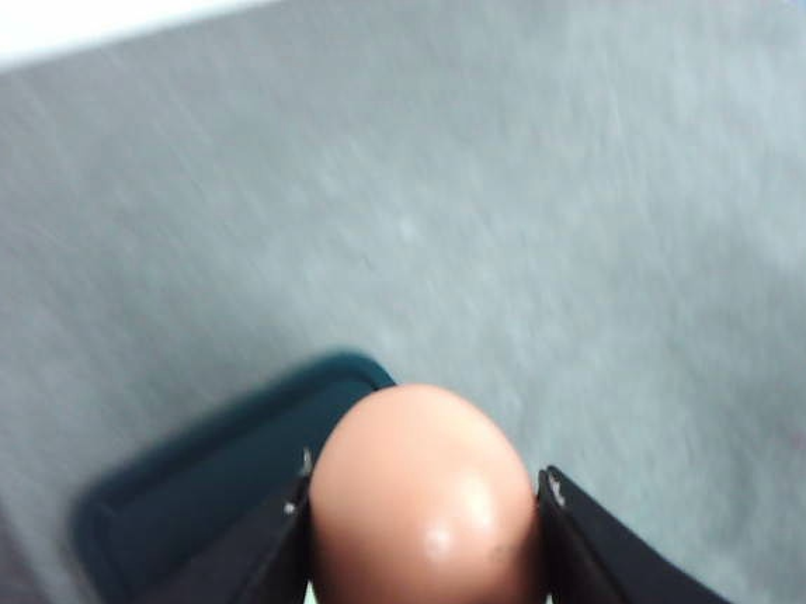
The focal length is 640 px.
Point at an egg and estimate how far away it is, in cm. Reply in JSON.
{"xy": [430, 583], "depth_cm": 9.4}
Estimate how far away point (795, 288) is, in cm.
44.5
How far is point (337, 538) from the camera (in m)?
0.102
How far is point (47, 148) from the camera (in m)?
0.419
